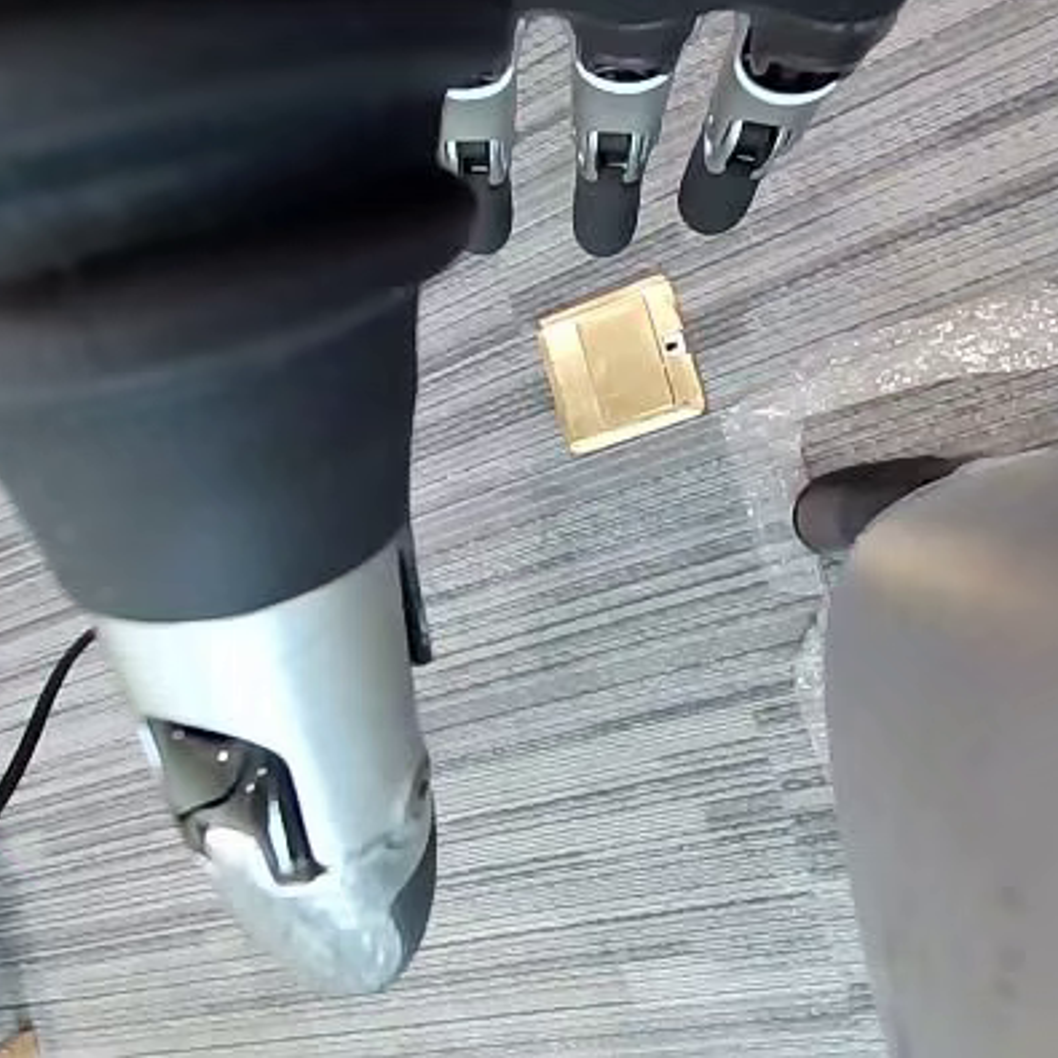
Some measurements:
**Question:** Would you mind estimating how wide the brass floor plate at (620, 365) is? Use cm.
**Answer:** 11.0

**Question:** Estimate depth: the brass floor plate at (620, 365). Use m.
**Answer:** 0.631

